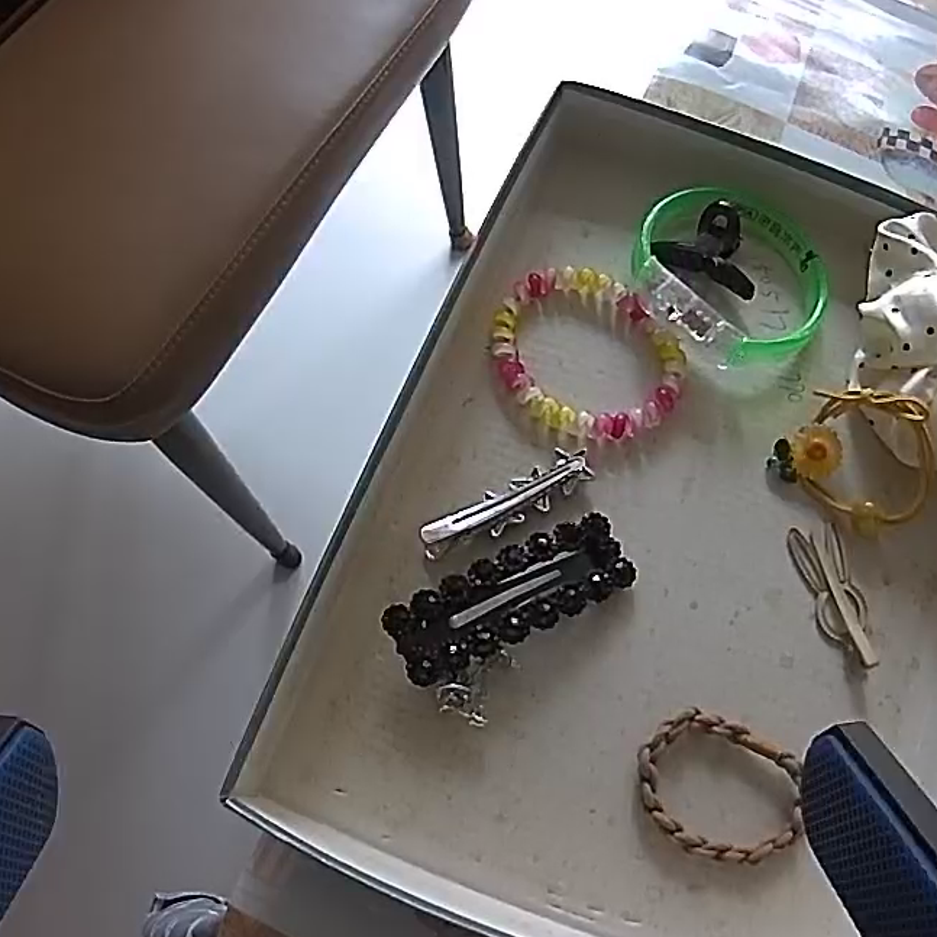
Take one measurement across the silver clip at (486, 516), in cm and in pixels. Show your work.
True span ≈ 6.2 cm
Endpoints: (424, 551), (586, 461)
Span in the image = √((586 − 424)² + (551 − 461)²) = 185 px
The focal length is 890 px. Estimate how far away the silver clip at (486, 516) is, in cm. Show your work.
Distance from the camera = focal length × true span ÷ span in the image = 890 × 6.2 ÷ 185 = 29.8 cm
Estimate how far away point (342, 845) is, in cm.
26.5
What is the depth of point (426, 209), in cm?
103.8
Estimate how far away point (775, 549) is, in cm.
28.9
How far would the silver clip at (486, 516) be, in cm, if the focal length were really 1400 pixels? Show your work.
Distance from the camera = focal length × true span ÷ span in the image = 1400 × 6.2 ÷ 185 = 46.9 cm
